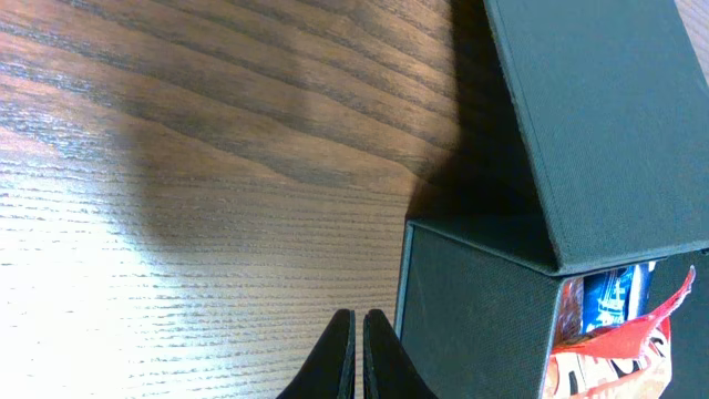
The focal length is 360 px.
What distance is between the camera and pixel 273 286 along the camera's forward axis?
0.509 feet

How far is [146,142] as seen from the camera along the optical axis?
12.3cm

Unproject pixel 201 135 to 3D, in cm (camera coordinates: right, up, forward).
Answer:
(-5.7, 2.3, 13.0)

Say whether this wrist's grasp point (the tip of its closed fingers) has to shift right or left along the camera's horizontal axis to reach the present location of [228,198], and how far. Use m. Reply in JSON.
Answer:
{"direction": "left", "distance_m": 0.049}

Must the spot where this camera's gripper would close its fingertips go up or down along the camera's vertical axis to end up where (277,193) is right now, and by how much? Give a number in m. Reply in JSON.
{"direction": "up", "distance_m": 0.036}

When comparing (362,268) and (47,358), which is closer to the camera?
(47,358)

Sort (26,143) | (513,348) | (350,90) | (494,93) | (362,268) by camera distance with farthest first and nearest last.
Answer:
(494,93)
(362,268)
(350,90)
(513,348)
(26,143)

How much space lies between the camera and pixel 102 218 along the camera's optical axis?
0.120m

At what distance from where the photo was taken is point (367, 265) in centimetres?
17.7

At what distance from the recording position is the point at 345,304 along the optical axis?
0.175 meters

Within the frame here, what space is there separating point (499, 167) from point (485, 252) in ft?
0.286

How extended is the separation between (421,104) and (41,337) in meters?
0.174

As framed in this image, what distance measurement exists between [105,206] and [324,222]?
81 millimetres

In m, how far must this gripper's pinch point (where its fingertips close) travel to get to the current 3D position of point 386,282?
0.091

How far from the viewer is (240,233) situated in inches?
5.67

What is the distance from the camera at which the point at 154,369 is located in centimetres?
13.8

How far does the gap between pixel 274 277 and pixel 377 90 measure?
3.70 inches

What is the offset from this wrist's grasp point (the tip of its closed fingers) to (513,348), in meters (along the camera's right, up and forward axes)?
(0.057, -0.020, 0.033)

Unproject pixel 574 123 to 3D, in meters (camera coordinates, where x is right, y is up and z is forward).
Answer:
(0.085, 0.030, 0.139)

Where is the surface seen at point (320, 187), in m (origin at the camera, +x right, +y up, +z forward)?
(-0.016, 0.005, 0.157)

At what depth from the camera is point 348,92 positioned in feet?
0.508

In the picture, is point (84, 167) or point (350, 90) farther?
point (350, 90)

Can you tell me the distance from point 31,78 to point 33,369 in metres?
0.095

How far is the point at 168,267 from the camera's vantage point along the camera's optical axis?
13.4 cm

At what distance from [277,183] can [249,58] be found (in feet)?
0.160

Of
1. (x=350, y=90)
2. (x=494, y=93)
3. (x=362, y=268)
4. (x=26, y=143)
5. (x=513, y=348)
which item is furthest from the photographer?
(x=494, y=93)

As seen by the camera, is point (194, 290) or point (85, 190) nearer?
point (85, 190)
